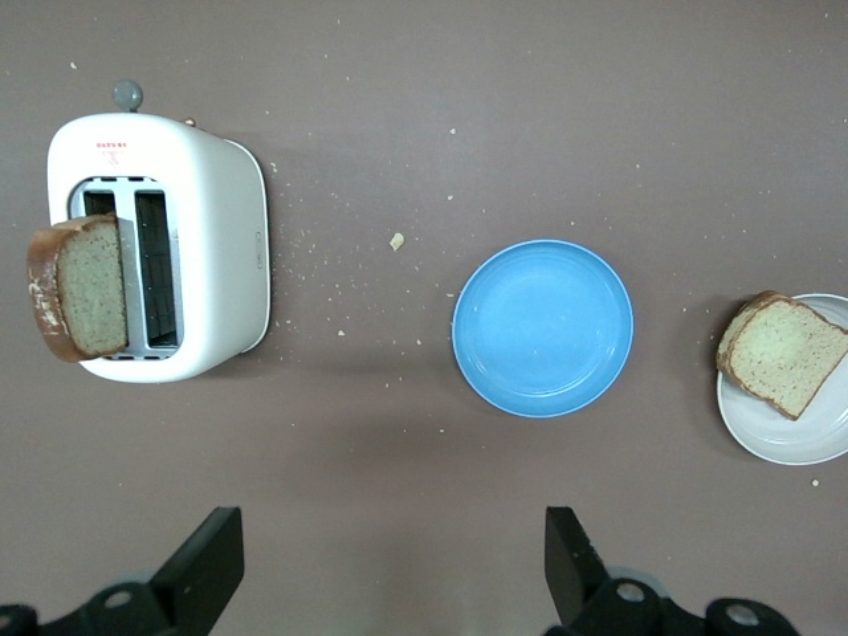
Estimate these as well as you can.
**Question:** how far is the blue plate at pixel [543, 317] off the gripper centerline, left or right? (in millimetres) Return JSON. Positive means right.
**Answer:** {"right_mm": 139}

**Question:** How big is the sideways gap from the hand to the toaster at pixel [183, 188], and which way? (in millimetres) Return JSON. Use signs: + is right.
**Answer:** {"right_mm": -185}

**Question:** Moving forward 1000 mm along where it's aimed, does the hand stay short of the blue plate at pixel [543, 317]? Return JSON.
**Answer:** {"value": false}

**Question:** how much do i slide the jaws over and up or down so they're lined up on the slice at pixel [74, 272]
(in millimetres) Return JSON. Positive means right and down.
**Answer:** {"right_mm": -242, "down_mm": -81}

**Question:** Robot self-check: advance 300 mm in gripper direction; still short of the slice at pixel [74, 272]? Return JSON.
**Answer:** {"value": false}

